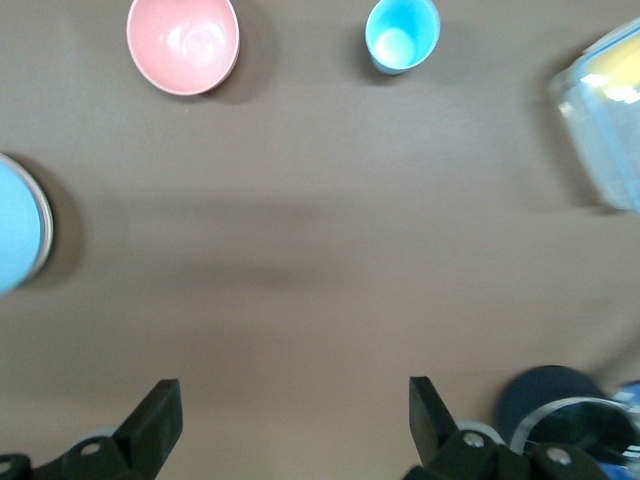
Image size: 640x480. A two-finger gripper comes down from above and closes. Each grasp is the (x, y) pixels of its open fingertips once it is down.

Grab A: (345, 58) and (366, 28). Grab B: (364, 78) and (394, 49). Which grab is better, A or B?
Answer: B

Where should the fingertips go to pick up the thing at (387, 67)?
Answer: [[371, 73], [386, 54]]

